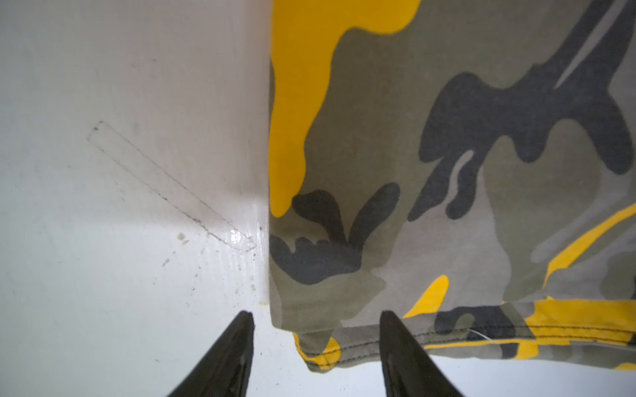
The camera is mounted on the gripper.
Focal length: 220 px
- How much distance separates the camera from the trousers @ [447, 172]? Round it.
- 9 cm.
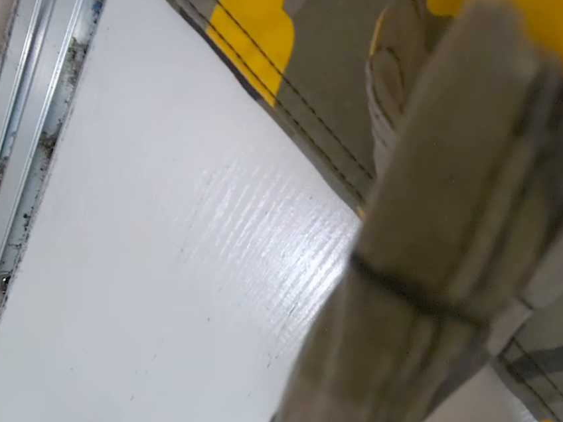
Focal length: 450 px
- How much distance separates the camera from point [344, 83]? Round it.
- 13 cm.
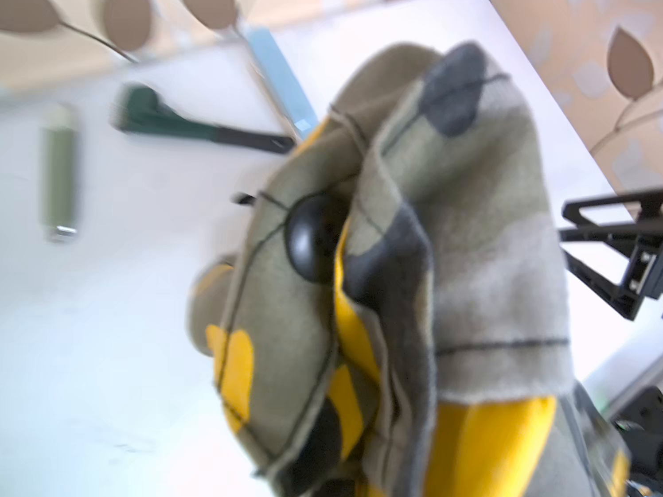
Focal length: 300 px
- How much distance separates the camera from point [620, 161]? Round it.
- 49 cm.
